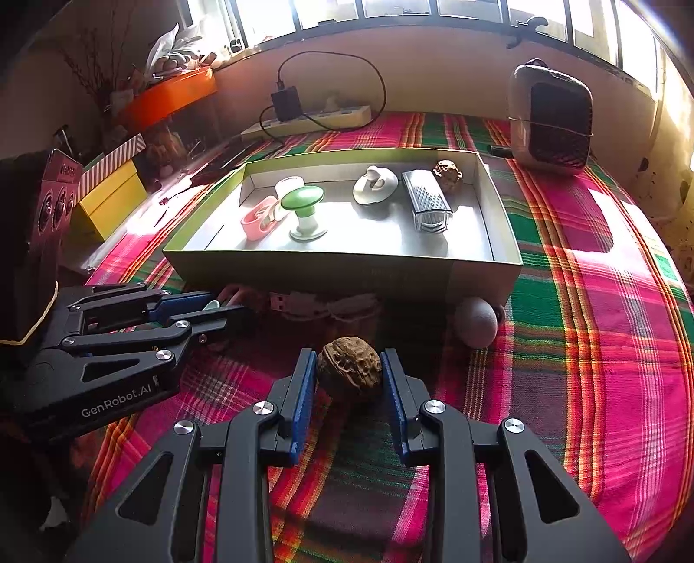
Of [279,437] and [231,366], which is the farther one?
[231,366]

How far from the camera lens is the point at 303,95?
463 mm

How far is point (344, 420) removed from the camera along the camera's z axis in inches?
4.54

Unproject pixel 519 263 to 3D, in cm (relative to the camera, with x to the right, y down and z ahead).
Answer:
(8.7, -1.3, 11.2)

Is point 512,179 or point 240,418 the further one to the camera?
point 512,179

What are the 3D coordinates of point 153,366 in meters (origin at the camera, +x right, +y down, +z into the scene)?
(-0.074, 0.029, 0.081)

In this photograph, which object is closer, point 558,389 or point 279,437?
point 279,437

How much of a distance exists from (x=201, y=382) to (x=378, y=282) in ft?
0.40

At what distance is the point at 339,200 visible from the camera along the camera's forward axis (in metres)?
0.23

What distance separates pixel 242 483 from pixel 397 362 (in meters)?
0.08

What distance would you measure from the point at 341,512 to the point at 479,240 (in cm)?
18.7

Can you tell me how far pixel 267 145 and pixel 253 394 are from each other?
438 mm

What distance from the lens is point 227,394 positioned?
0.431 feet

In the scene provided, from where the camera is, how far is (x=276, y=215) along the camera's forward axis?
0.713 ft

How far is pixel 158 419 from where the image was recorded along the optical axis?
12.3 cm

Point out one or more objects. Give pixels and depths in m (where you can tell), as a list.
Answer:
- green knob (302,210): 0.189 m
- walnut (349,368): 0.106 m
- grey ball (476,323): 0.113 m
- grater (427,206): 0.170 m
- white cable (321,303)

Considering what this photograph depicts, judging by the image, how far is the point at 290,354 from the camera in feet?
0.47

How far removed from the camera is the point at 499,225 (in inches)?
5.80
